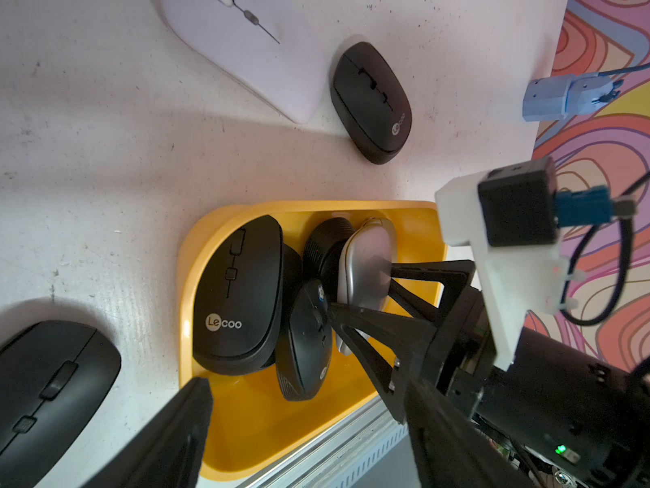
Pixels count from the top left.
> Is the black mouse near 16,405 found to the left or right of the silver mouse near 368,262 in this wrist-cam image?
left
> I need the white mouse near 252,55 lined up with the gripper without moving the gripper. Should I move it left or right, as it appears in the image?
right
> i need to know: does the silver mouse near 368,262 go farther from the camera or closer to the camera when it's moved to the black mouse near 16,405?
closer
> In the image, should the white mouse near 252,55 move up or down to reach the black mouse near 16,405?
down
